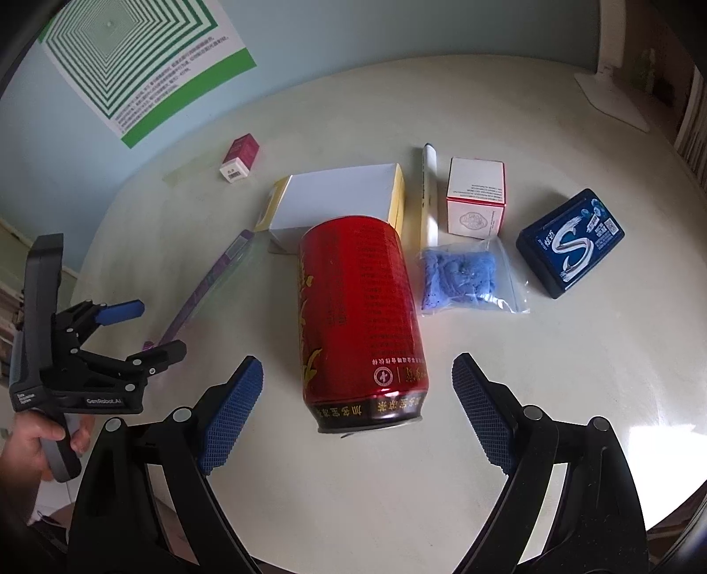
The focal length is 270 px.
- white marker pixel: (428,194)
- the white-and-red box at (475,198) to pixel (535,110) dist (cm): 23.0
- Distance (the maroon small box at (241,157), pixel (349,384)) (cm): 30.7
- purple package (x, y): (199,296)
